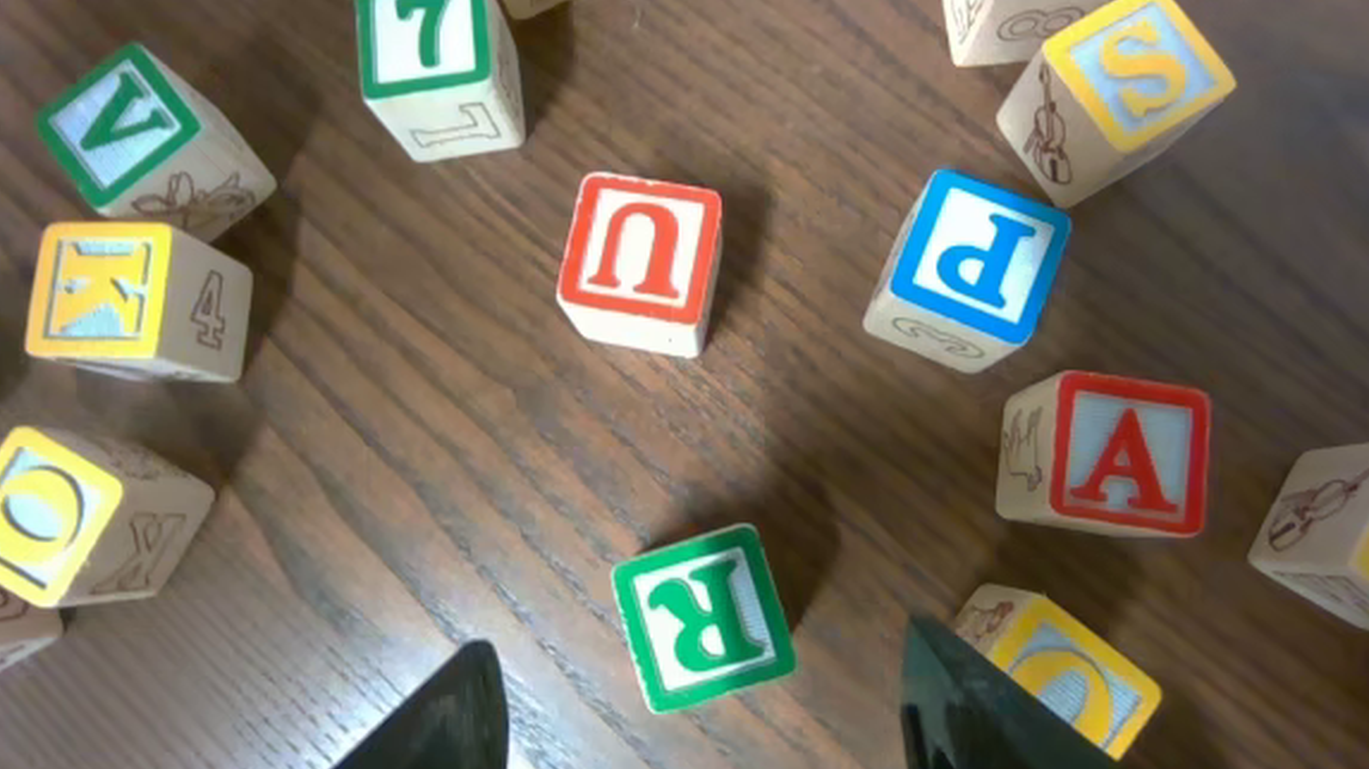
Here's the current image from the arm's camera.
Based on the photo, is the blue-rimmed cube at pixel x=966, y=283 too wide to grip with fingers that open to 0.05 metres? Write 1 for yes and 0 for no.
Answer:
0
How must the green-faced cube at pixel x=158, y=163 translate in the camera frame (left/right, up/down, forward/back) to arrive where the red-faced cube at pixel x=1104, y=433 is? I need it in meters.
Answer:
right by 0.198, down by 0.059, back by 0.019
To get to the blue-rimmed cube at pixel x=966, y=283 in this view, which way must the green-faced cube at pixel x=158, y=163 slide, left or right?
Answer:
right
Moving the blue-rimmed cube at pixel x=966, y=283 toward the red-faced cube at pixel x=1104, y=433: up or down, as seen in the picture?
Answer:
down
